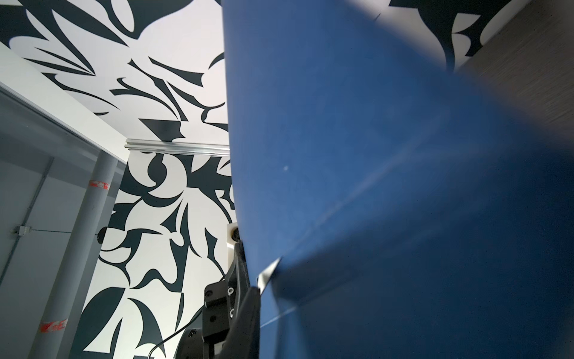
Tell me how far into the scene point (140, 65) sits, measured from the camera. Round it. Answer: 46 centimeters, roughly.
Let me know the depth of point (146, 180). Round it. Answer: It's 77 centimeters away.
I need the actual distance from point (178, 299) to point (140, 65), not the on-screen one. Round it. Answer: Best guess: 63 centimeters.
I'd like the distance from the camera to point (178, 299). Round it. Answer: Its depth is about 64 centimeters.
